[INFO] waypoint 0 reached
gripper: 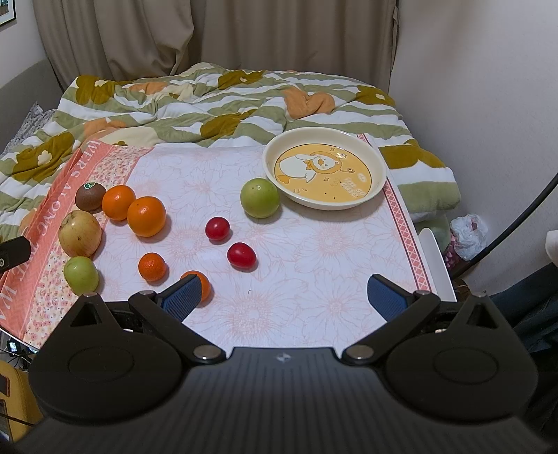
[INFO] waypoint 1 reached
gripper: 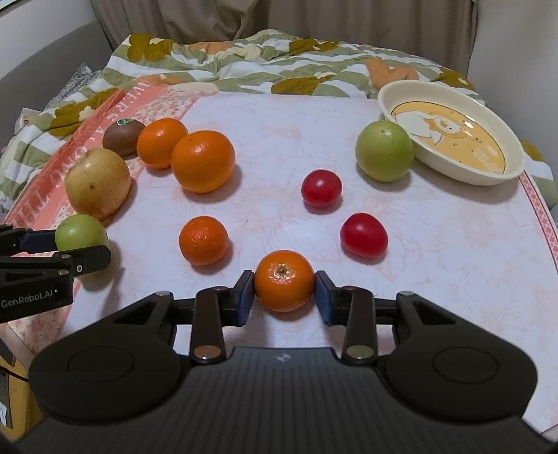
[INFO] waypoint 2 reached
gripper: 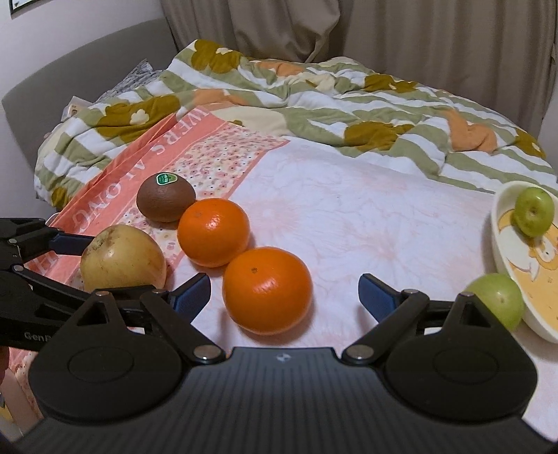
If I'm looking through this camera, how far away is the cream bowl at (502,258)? 14.8 cm
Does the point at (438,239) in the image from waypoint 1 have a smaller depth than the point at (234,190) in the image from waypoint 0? Yes
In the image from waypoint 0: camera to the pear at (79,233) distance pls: 28.0 cm
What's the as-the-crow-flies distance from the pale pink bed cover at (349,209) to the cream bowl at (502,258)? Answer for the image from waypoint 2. 15.0 cm
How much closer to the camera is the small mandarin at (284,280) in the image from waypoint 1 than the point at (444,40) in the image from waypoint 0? 58.5 cm
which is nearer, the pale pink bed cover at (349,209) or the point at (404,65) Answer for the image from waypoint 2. The pale pink bed cover at (349,209)
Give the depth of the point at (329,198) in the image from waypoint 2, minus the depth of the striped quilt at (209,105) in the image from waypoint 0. -72.1 cm
